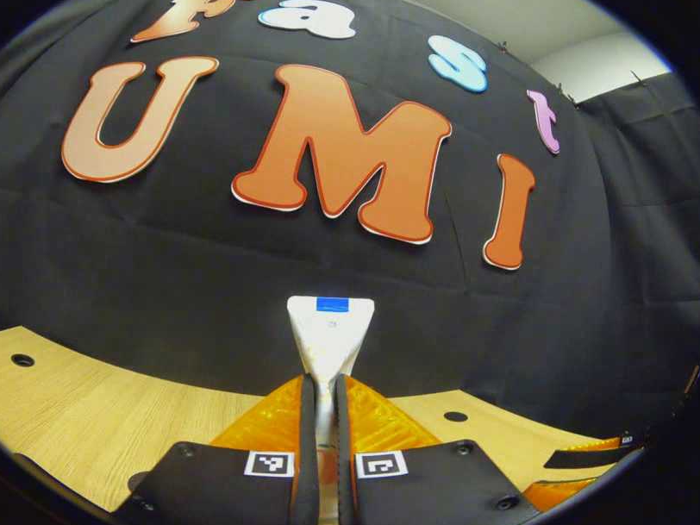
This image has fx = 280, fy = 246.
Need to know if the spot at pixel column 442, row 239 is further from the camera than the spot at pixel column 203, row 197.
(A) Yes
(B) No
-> A
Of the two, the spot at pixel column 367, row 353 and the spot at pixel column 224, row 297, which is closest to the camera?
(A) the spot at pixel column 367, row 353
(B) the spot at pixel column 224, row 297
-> B
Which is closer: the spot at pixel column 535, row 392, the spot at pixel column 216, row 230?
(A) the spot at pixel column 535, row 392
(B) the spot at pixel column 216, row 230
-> B
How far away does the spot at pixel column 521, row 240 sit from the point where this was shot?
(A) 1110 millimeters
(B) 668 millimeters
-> B
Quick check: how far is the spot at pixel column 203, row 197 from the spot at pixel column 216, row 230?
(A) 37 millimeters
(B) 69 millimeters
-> B
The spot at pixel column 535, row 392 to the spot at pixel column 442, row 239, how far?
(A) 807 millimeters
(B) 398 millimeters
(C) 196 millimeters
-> A
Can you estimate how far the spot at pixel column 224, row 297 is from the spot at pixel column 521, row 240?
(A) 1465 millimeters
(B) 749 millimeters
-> B
